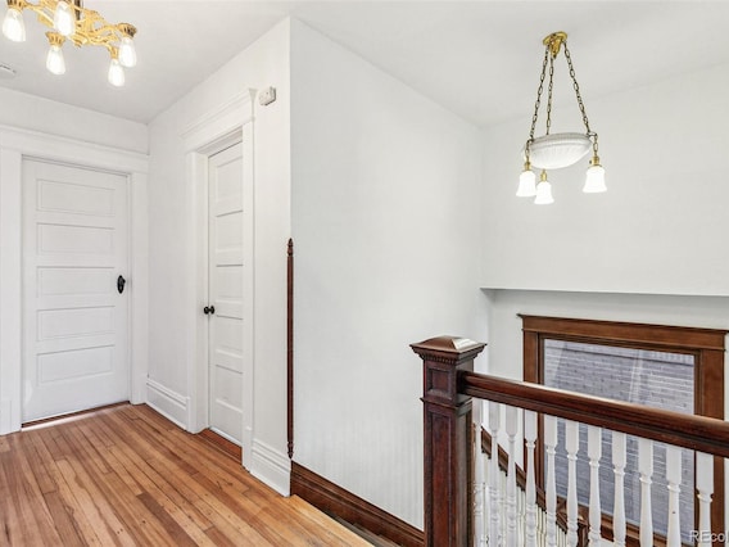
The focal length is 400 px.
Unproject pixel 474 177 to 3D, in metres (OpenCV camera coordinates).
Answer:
(1.09, -0.95, 3.97)

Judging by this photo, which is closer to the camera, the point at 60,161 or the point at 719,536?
the point at 719,536

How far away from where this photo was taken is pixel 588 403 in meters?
1.15

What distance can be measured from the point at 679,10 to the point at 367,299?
2.41m

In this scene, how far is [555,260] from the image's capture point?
364 cm

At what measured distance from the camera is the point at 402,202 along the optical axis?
3000 mm

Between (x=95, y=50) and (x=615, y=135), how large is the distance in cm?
386

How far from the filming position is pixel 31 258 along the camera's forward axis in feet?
10.2

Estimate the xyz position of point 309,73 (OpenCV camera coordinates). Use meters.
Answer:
(-0.31, -1.14, 2.28)

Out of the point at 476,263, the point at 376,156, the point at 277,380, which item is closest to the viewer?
the point at 277,380

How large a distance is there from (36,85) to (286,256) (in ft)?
8.07

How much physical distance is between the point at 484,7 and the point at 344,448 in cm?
267

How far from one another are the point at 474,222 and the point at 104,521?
3.55 metres

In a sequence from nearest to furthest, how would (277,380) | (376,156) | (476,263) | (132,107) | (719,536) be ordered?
(719,536)
(277,380)
(376,156)
(132,107)
(476,263)

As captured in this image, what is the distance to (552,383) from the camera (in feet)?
12.8

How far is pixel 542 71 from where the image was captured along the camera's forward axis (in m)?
2.84

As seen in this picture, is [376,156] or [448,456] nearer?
[448,456]

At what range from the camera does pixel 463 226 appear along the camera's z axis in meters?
3.80

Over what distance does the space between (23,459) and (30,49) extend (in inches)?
101

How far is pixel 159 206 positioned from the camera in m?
3.43

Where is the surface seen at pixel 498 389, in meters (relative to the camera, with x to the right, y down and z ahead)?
(0.44, 0.38, 1.31)

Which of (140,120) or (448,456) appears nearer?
(448,456)

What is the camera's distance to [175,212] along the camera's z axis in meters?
3.21
